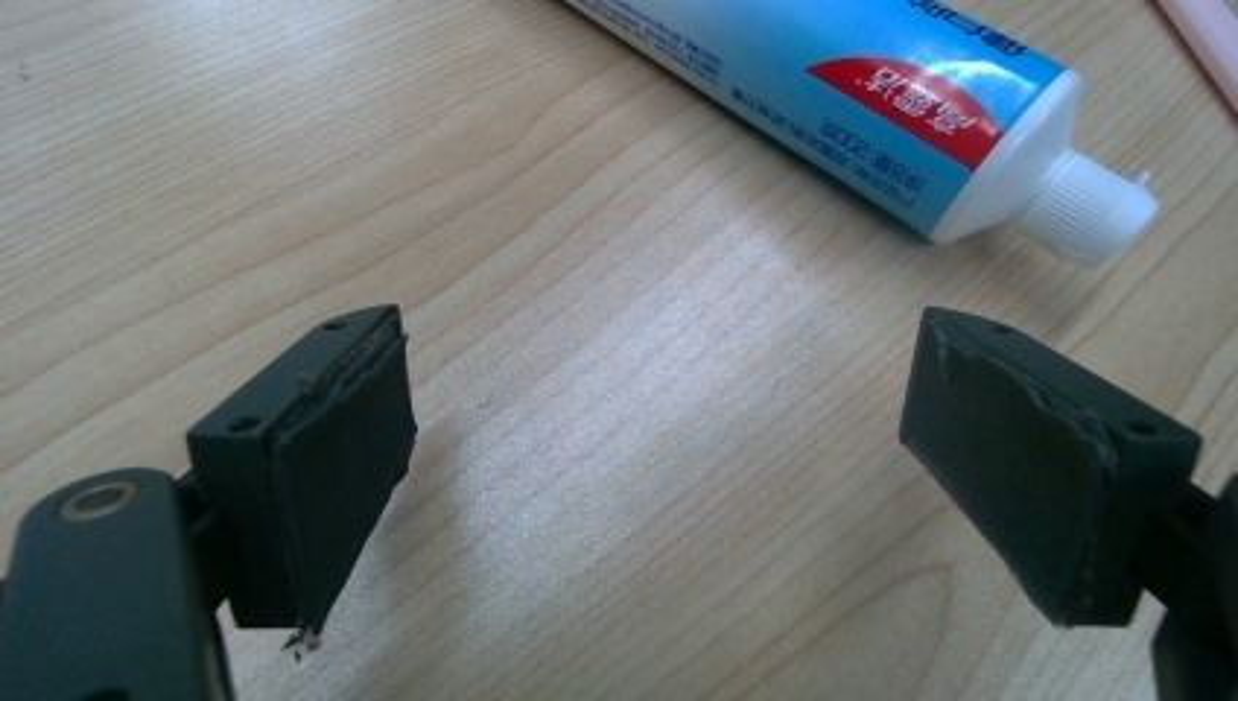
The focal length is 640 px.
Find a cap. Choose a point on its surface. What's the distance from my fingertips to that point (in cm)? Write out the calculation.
Where the fingertips would meet: at (675, 361), depth ≈ 11.2 cm
Cap: at (1090, 214), depth ≈ 11.5 cm
Forward = object depth − fingertip depth = 11.5 − 11.2 = 0.3 cm
Right of the fingertips ≈ 7.7 cm
Down from the fingertips ≈ -2.7 cm
Distance = √(forward² + right² + down²) = √(0.3² + 7.7² + (-2.7)²) = 8.2 cm
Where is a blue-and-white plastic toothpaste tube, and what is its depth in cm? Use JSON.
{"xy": [921, 106], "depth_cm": 11.7}
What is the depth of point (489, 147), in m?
0.145
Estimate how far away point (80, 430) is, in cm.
11.1
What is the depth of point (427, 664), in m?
0.099
